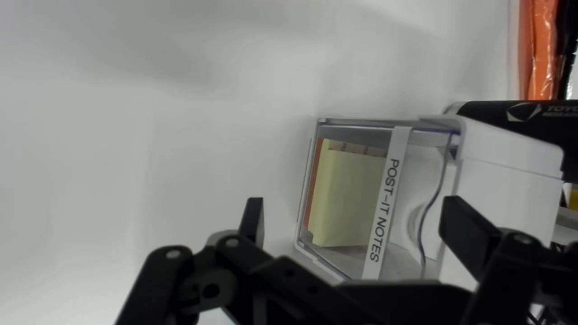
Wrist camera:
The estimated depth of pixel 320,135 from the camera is 27.9 cm.
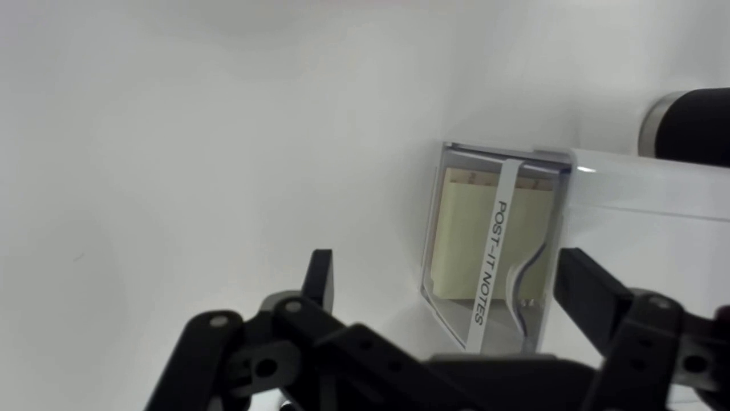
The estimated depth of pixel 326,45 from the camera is 26.2 cm.
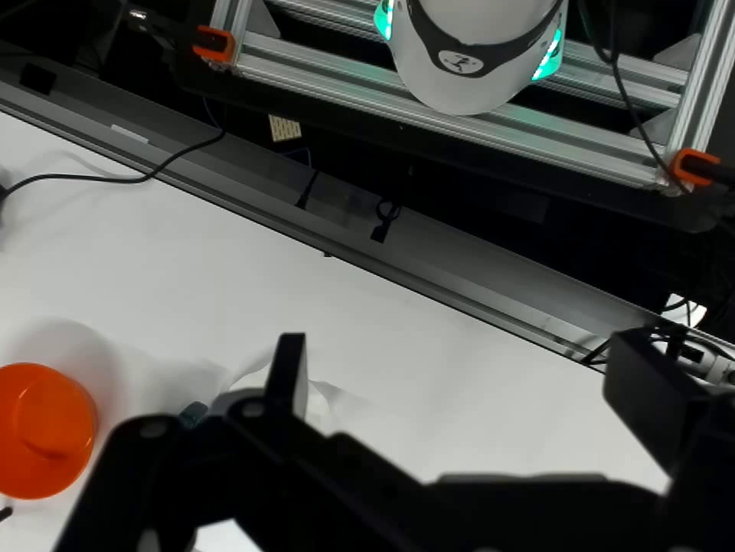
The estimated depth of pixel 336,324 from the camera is 75.2 cm.
